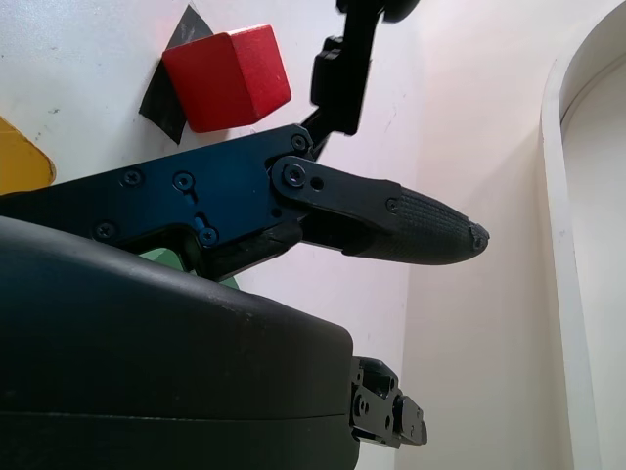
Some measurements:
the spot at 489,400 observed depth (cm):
68.2
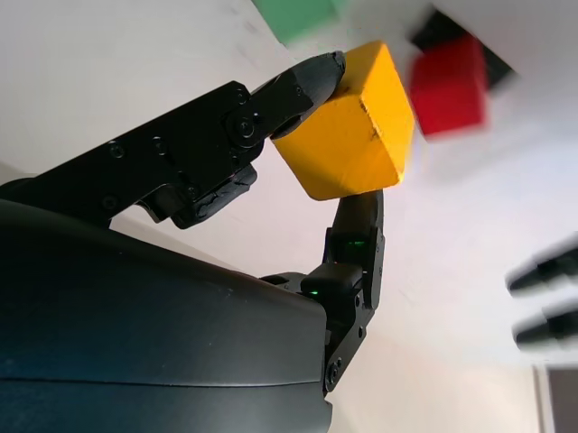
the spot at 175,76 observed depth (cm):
35.1
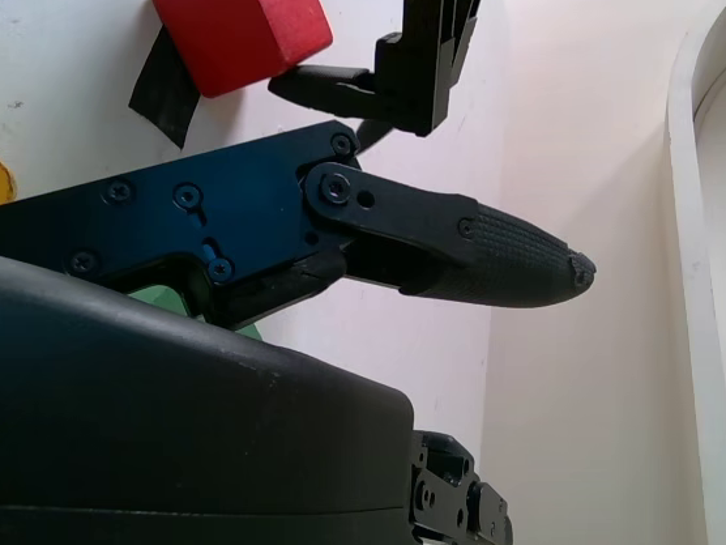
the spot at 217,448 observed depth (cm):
6.3
